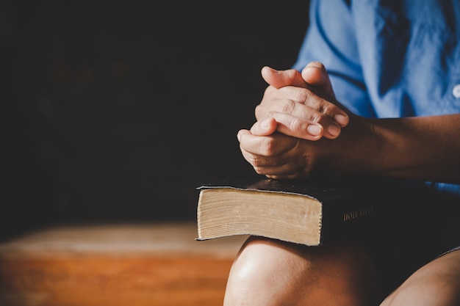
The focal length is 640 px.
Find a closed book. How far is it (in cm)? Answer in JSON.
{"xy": [294, 209], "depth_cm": 58.9}
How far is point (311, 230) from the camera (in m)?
0.578
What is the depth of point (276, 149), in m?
0.648
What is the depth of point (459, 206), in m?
0.704
